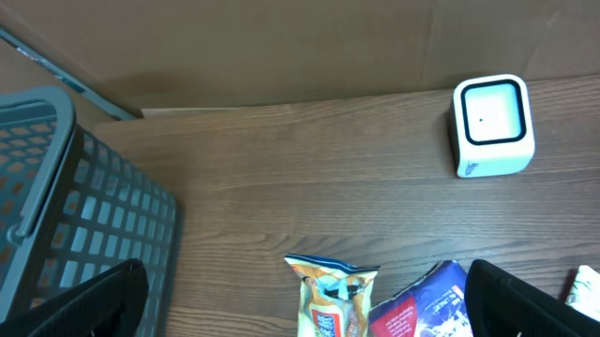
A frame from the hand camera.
The axial distance from the jaws to the basket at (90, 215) is 22 cm.
In this image, the basket sits on the gripper's left.
